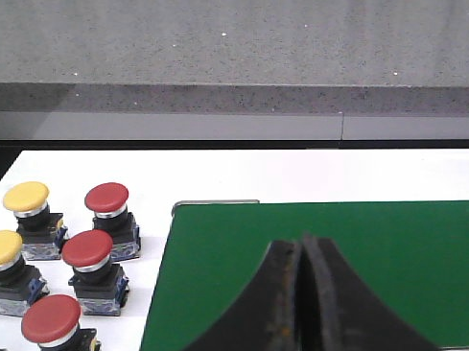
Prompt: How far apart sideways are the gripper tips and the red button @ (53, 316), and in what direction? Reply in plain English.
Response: That's 6.6 inches to the left.

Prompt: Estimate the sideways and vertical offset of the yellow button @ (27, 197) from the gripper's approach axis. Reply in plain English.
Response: It's 9.5 inches to the left and 4.2 inches down in the gripper's frame.

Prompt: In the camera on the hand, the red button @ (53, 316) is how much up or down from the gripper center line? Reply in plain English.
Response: The red button @ (53, 316) is 5.7 inches down.

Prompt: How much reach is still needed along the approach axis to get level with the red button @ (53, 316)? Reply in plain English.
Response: Around 7.1 inches forward.

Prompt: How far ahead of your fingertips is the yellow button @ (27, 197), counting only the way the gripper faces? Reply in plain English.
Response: That'd be 11.8 inches.

